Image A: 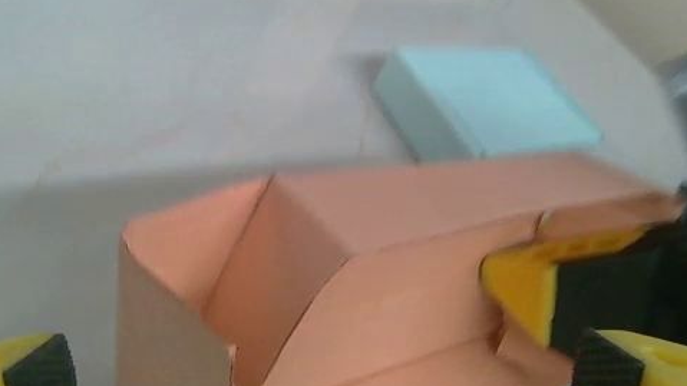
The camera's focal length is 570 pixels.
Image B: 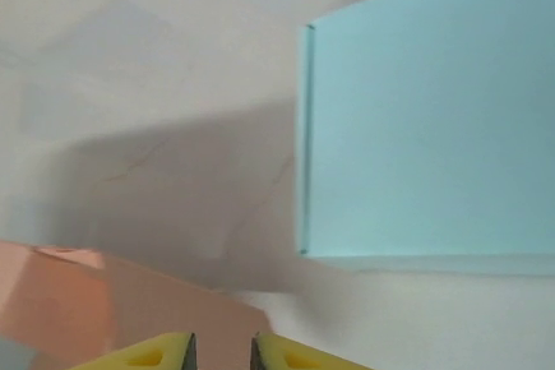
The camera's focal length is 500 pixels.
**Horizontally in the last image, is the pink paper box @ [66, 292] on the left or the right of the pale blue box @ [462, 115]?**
left

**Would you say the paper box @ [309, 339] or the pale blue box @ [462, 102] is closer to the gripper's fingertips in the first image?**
the paper box

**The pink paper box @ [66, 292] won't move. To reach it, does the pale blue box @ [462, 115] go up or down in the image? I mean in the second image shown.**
down

